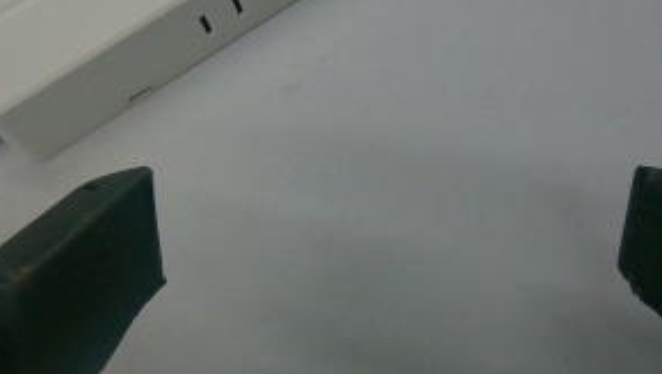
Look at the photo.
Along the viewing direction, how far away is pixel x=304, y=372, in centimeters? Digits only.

11.6

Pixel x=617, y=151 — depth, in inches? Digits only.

5.0

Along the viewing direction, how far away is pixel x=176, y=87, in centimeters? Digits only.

16.7

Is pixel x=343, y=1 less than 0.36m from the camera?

yes

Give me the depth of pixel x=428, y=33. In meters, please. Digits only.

0.159

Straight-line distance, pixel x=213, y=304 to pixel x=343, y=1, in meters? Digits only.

0.112

